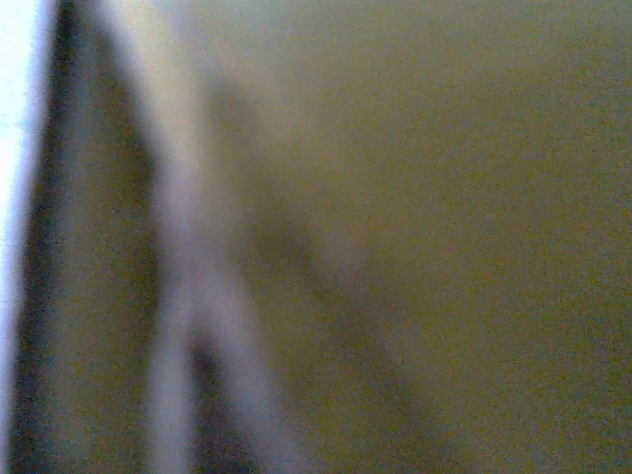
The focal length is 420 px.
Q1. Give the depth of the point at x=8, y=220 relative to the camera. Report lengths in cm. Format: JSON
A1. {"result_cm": 19.0}

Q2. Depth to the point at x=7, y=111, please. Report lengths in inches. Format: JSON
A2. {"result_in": 7.3}

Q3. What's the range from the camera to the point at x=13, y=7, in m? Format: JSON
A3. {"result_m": 0.181}

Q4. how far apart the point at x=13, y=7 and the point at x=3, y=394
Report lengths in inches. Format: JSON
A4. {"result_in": 7.2}

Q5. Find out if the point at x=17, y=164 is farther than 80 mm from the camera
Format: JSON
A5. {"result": true}

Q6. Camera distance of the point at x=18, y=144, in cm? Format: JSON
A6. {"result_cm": 18.7}

